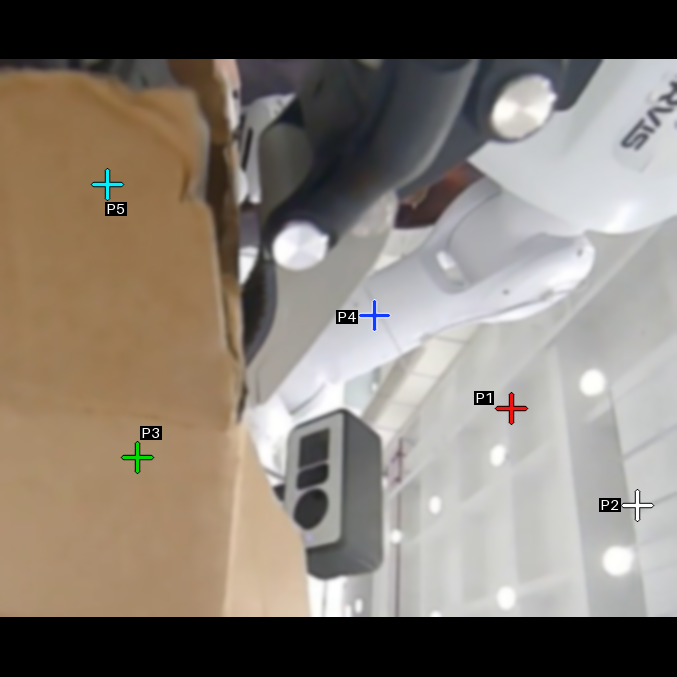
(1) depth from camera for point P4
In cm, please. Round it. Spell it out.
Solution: Sixty-two centimetres.
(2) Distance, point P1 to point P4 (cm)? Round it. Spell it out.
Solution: Five hundred eighty-two centimetres.
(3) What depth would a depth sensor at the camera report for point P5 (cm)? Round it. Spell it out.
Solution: Six centimetres.
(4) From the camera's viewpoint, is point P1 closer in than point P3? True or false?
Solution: False.
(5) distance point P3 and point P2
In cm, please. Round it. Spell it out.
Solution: Five hundred thirty-two centimetres.
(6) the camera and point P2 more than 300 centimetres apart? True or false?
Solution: True.
